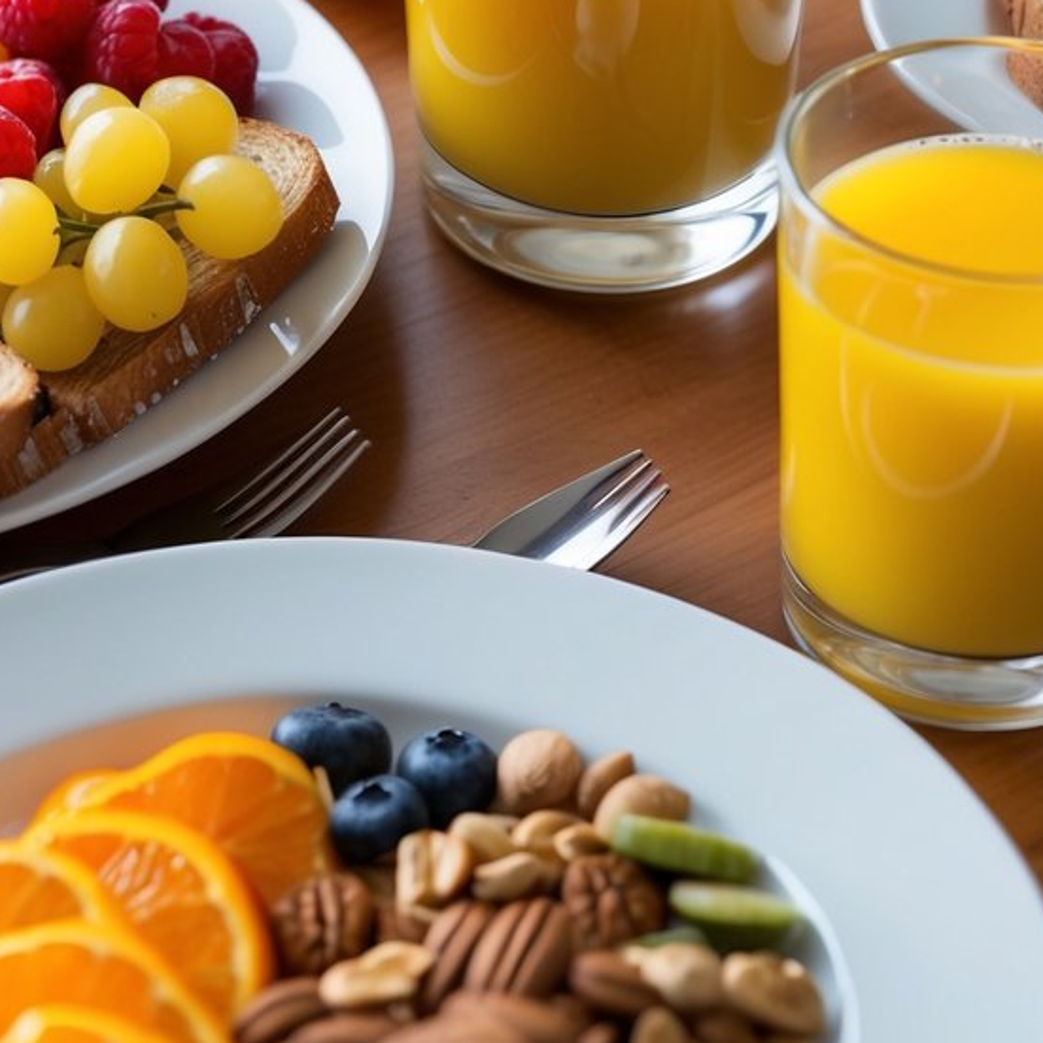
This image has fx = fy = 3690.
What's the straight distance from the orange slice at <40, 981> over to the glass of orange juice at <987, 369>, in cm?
Around 18cm.
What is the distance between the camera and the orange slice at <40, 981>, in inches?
Looks like 22in.
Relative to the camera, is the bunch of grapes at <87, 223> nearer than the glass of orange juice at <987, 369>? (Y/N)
N.
